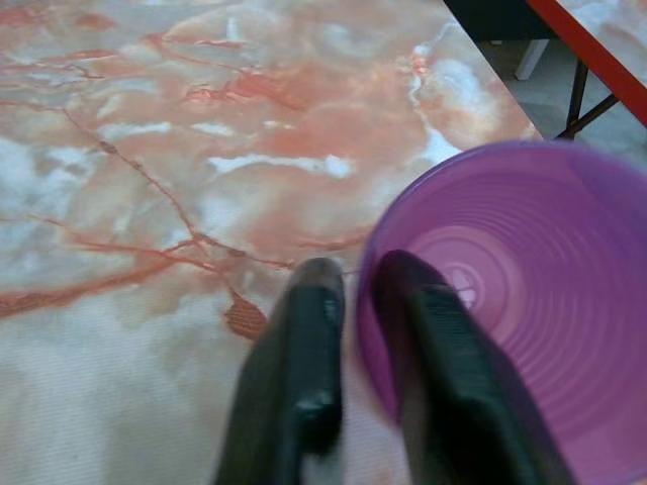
Query: The spot at (116, 58) — depth, in cm?
Result: 25.8
Query: How far is the purple cup located at (526, 304) from where the picture was taken, in cm?
Result: 14.0
Query: How far off is the spot at (178, 199) from whoever took this picture, in cm?
Result: 19.7
Query: For the spot at (86, 303) and the spot at (490, 172), which is farther from the camera?
Result: spot at (86, 303)
Query: How far into the scene is the spot at (565, 345), counting from the camera, in cm?
Result: 12.6
Query: Please report the distance between the lens and the spot at (222, 376). Give it in cm.
Result: 15.1
Query: In the actual world, the spot at (130, 451) is how far from the purple cup located at (526, 304), in cm?
Result: 14.2
